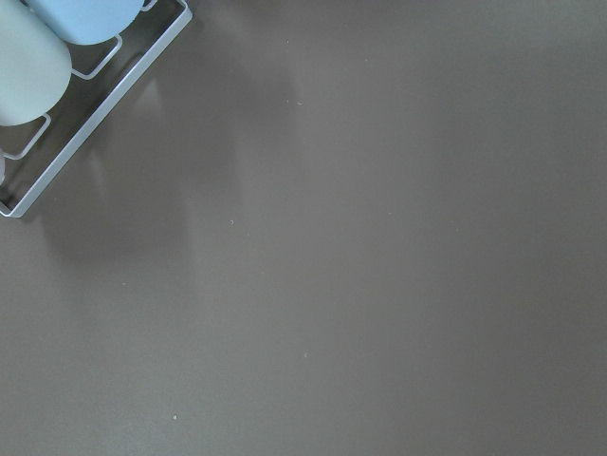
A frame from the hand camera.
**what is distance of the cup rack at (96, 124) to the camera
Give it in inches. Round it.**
14 inches

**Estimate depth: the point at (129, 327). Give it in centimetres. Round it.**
36 centimetres

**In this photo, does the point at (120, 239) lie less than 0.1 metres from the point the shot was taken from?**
No

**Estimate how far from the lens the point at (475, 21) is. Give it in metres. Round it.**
0.36 metres

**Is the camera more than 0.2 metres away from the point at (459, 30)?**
Yes

